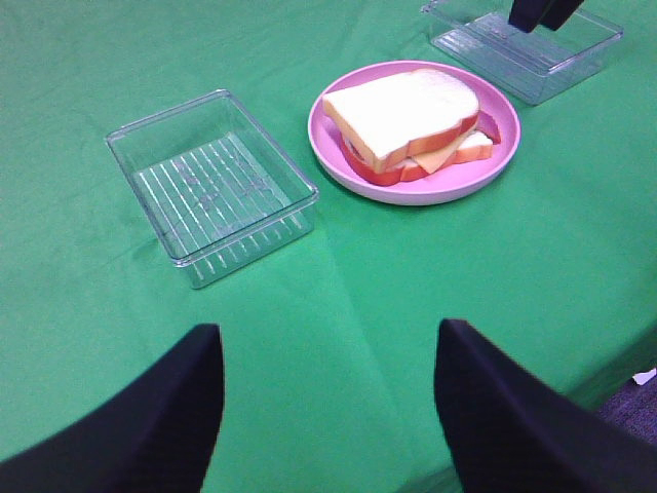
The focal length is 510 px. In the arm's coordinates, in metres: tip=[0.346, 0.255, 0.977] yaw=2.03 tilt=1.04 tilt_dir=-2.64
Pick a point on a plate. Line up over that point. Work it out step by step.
Plate: at (455, 182)
Going straight down, the gripper lands: below the image
Gap right in the image ≈ 0.115 m
Gap up in the image ≈ 0.289 m
Image right, in the arm's axes = (cos(yaw), sin(yaw)) = (cos(2.03), sin(2.03)) = (-0.443, 0.896)
Image up, in the arm's axes = (-sin(yaw), cos(yaw)) = (-0.896, -0.443)
Move = gap right × image right + gap up × image up = 0.115 × (-0.443, 0.896) + 0.289 × (-0.896, -0.443) = (-0.310, -0.025) m
Goal = tip + move = (0.346, 0.255) + (-0.310, -0.025) = (0.036, 0.230) m
Distance to move = √((-0.310)² + (-0.025)²) = 0.311 m
Lined up before the move (within 0.02 m)? 0.311 ≥ 0.02, so no
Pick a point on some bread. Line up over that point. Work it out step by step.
Bread: at (397, 117)
Going straight down, the gripper lands: below the image
Gap right in the image ≈ 0.060 m
Gap up in the image ≈ 0.333 m
Image right, in the arm's axes = (cos(yaw), sin(yaw)) = (cos(2.03), sin(2.03)) = (-0.443, 0.896)
Image up, in the arm's axes = (-sin(yaw), cos(yaw)) = (-0.896, -0.443)
Move = gap right × image right + gap up × image up = 0.060 × (-0.443, 0.896) + 0.333 × (-0.896, -0.443) = (-0.325, -0.094) m
Goal = tip + move = (0.346, 0.255) + (-0.325, -0.094) = (0.021, 0.161) m
Distance to move = √((-0.325)² + (-0.094)²) = 0.338 m
Lined up before the move (within 0.02 m)? 0.338 ≥ 0.02, so no
